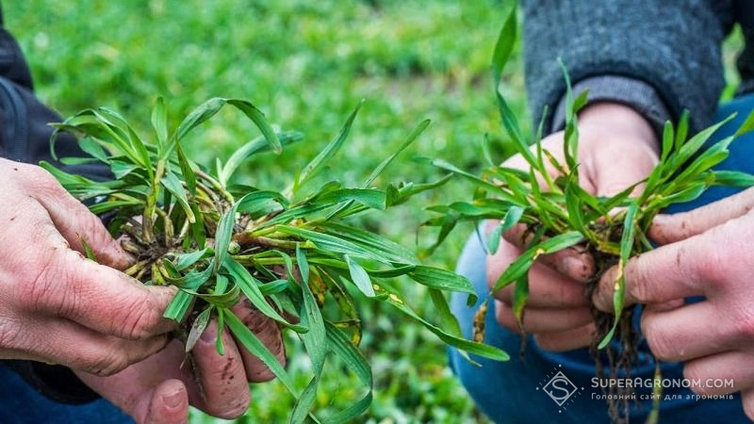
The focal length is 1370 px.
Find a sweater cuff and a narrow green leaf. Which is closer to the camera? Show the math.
Sweater cuff: pixel (620, 95), depth ≈ 108.3 cm
Narrow green leaf: pixel (622, 267), depth ≈ 90.8 cm
Depths: 90.8 < 108.3
Closer: narrow green leaf
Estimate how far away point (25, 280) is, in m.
0.786
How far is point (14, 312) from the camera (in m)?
0.793
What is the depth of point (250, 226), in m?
0.884
